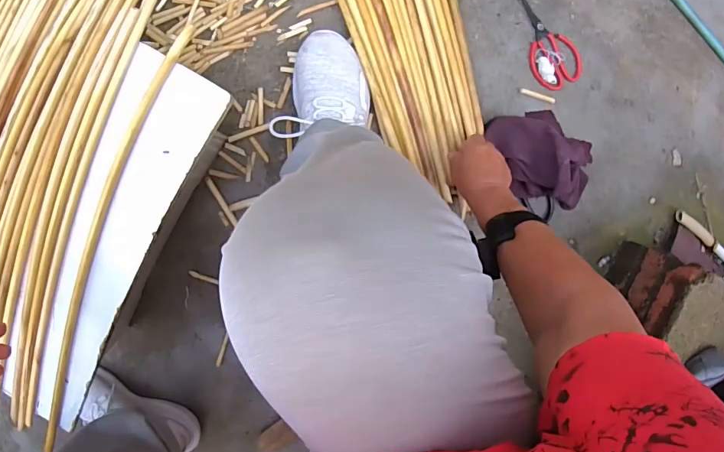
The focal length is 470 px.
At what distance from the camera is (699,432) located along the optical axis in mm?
149

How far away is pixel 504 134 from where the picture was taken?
65.6cm

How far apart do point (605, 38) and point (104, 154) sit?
74.7 cm

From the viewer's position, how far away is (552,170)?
0.624m

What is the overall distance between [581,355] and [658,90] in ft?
2.229

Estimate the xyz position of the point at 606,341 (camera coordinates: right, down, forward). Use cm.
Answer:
(15.0, 6.9, 25.4)

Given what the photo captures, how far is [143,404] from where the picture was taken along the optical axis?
0.595 m

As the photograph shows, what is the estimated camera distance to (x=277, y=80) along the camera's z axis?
61.4 cm

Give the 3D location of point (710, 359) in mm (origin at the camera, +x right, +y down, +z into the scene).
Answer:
(496, 180, 514)

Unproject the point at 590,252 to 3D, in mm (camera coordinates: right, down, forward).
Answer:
(381, 39, 722)

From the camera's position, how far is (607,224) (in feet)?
2.337

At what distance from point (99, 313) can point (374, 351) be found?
346 mm

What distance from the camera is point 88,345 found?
40.2cm

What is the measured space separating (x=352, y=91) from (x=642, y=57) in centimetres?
53.2

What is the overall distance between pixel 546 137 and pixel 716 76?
1.613 ft

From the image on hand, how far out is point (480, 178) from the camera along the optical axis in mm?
521

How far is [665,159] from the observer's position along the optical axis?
2.345 ft
